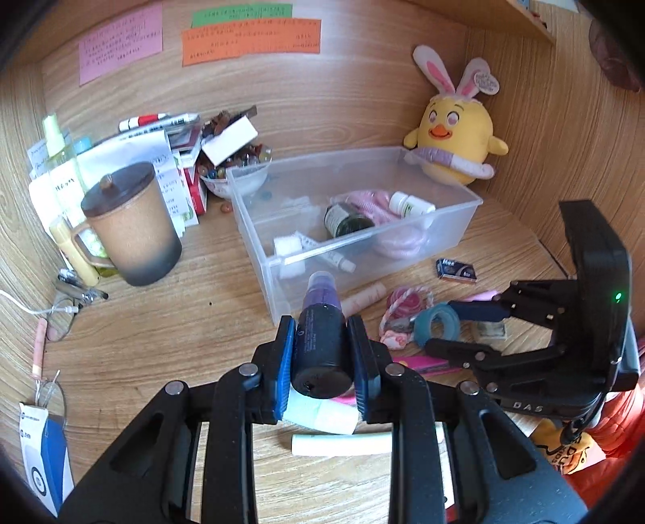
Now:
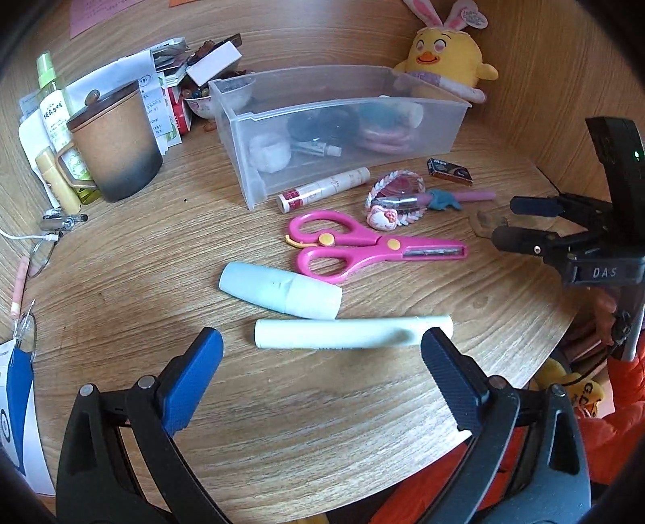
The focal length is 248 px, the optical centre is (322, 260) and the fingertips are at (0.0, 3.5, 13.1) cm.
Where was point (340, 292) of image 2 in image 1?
[357, 411]
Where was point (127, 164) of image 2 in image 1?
[148, 259]
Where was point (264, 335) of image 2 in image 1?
[299, 449]
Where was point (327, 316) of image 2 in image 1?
[346, 432]
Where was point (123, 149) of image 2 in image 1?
[143, 244]
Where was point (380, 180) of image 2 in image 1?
[394, 300]
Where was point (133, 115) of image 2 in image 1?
[152, 208]
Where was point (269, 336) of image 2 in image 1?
[303, 449]
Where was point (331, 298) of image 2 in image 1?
[350, 418]
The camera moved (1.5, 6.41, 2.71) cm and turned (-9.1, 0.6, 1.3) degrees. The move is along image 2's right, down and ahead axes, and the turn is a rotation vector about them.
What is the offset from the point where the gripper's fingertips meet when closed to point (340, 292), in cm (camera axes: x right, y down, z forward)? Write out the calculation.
Match in image 1: (357, 411)
Lens distortion: too large to triangulate
Depth by eye ≈ 13.7 cm
Right of the camera = (x - centre x) * depth / focal length = (340 - 322) * 13.7 / 248 = 1.0 cm
Down from the camera = (y - centre y) * depth / focal length = (292 - 260) * 13.7 / 248 = 1.8 cm
From the fingertips = (right, down, depth) - fingertips = (1.0, 1.8, 13.7) - (0.0, 3.5, 13.1) = (1.0, -1.7, 0.6) cm
Is that point where the fingertips would close? maybe
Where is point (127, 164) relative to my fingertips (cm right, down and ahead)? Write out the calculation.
Match in image 1: (148, 259)
Lens distortion: too large to triangulate
Depth by eye ≈ 17.7 cm
Right of the camera ≈ -19.5 cm
Down from the camera ≈ -9.6 cm
From the fingertips = (right, down, depth) - fingertips = (-19.5, -9.6, 17.7) - (0.0, 3.5, 13.1) = (-19.5, -13.1, 4.6) cm
Is that point where the fingertips would close? no
